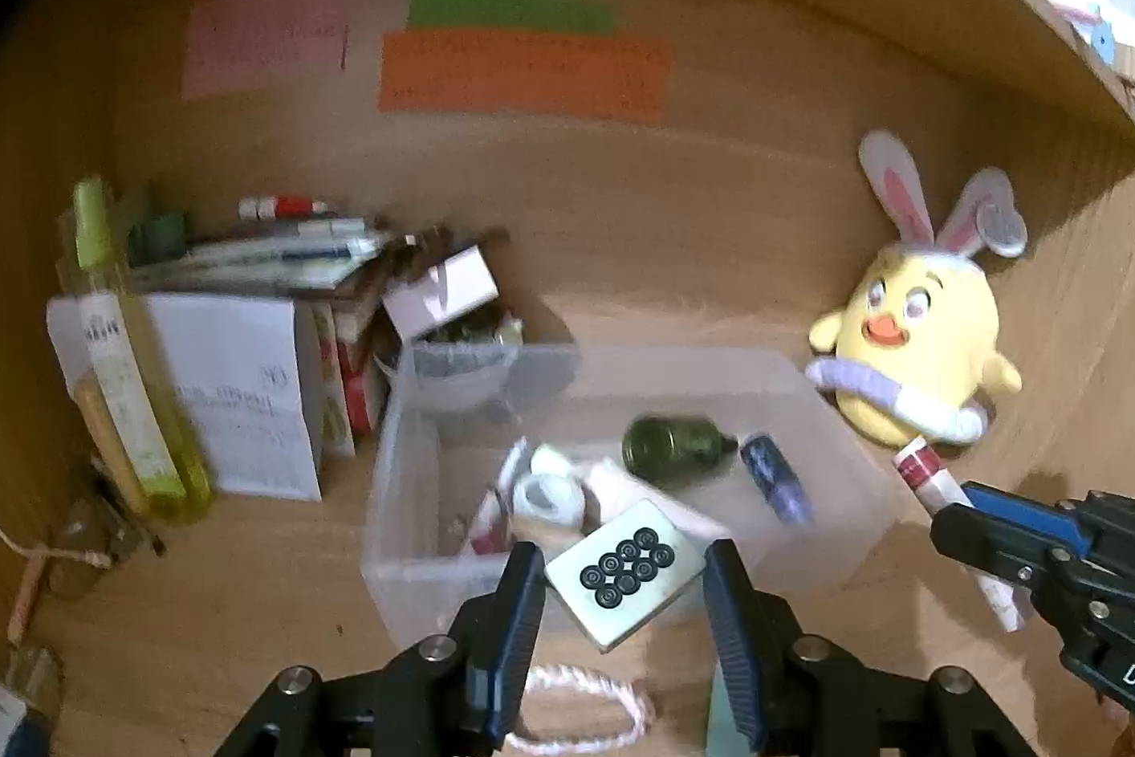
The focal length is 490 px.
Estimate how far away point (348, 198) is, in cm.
29.5
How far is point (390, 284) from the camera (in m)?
0.292
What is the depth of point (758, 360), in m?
0.341
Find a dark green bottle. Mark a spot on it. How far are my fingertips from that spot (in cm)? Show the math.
Where the fingertips would meet: at (624, 558), depth: about 13.1 cm
Dark green bottle: at (664, 449), depth: about 28.8 cm
Ahead = object depth - fingertip depth = 28.8 - 13.1 = 15.7 cm
Right of the fingertips: about 2.3 cm
Down from the fingertips: about -2.3 cm
Distance = sqrt(ahead^2 + right^2 + down^2) = sqrt(15.7^2 + 2.3^2 + (-2.3)^2) = 16.0 cm
